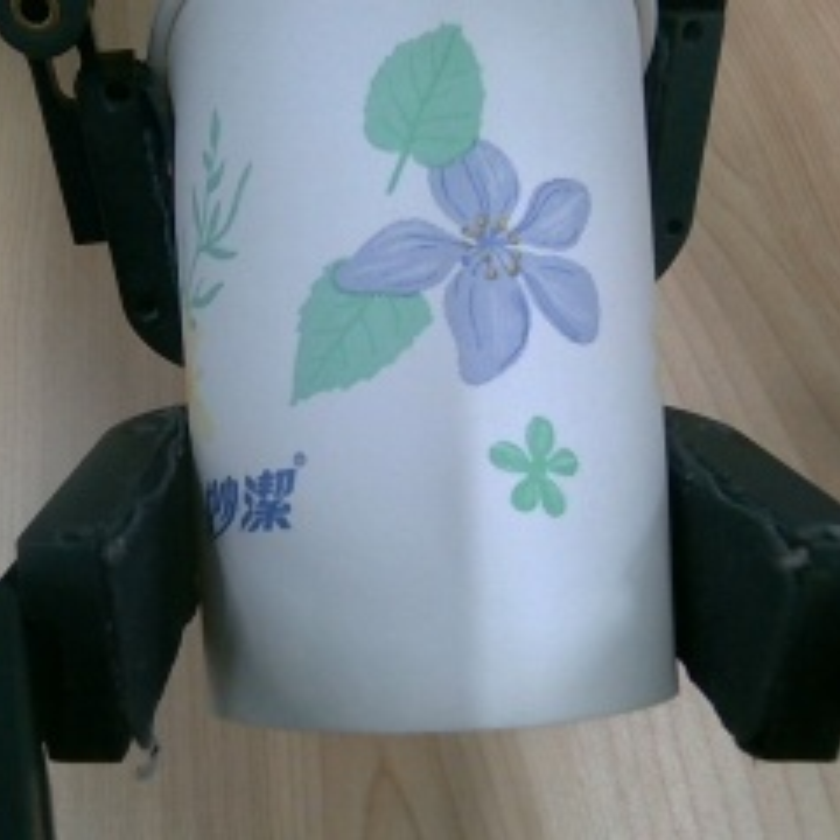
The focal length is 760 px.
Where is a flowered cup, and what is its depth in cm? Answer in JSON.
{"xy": [411, 166], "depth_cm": 6.7}
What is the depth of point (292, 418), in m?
0.071
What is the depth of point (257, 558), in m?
0.074
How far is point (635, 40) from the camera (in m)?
0.078
